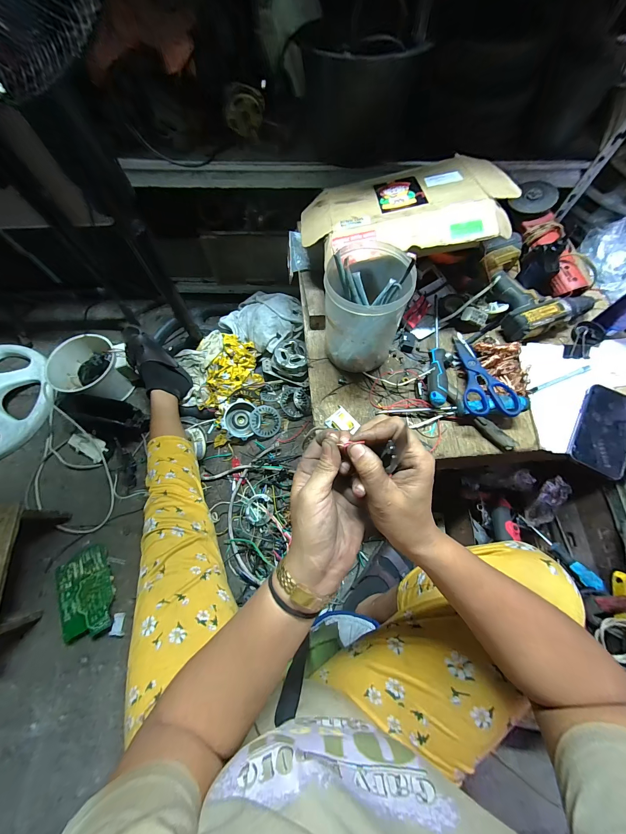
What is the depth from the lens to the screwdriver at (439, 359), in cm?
54.6
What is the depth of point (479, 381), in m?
0.515
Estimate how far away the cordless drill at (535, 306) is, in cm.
58.4
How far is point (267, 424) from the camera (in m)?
0.851
